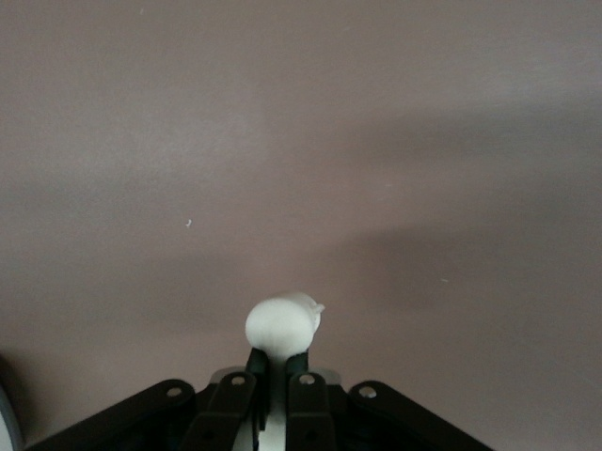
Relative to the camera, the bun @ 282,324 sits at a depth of fourteen centimetres.
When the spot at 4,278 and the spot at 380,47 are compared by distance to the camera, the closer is the spot at 380,47.
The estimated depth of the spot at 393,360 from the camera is thirty centimetres.
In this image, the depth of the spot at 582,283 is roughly twenty-seven centimetres.
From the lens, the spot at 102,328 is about thirty centimetres away.
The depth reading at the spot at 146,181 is twenty-seven centimetres.
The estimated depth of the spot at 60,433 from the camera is nine centimetres.
